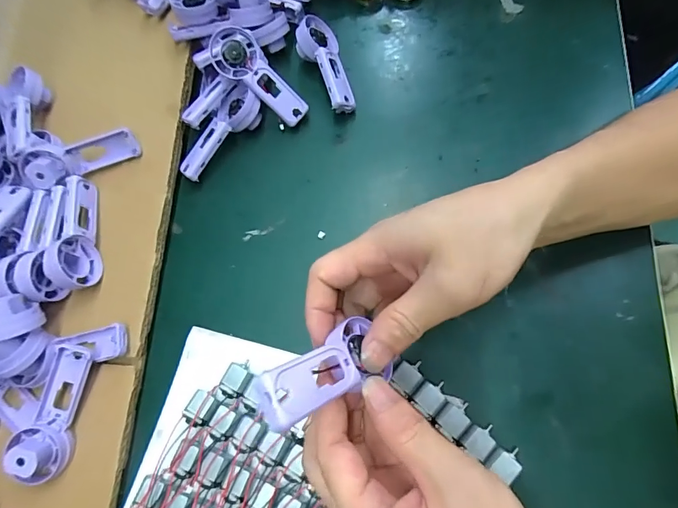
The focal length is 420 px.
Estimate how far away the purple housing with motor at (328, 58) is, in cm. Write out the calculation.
Opposite edges: (302, 19), (354, 111)
Real span ≈ 9.5 cm
Span in the image = √((354 - 302)² + (111 - 19)²) = 106 px
Distance = focal length × real span / span in the image = 420 × 9.5 / 106 = 37.6 cm
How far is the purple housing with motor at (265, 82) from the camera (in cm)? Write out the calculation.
Opposite edges: (218, 30), (294, 127)
Real span ≈ 10.7 cm
Span in the image = √((294 - 218)² + (127 - 30)²) = 123 px
Distance = focal length × real span / span in the image = 420 × 10.7 / 123 = 36.5 cm
